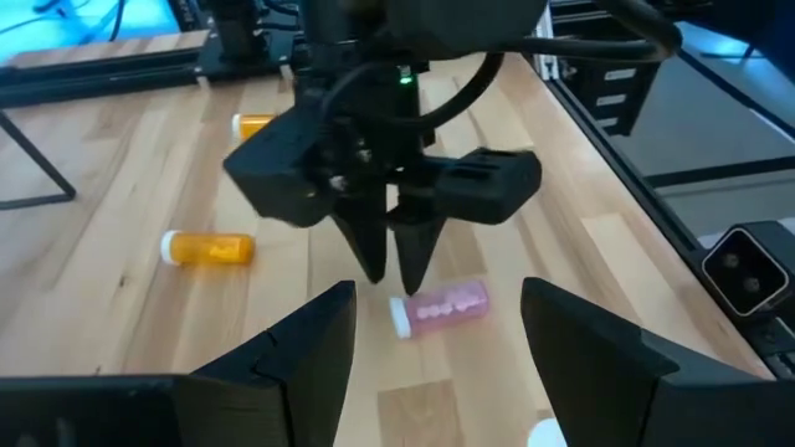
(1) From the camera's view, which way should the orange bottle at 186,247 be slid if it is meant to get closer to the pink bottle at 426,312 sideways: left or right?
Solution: right
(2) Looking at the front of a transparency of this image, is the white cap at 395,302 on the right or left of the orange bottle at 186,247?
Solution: right
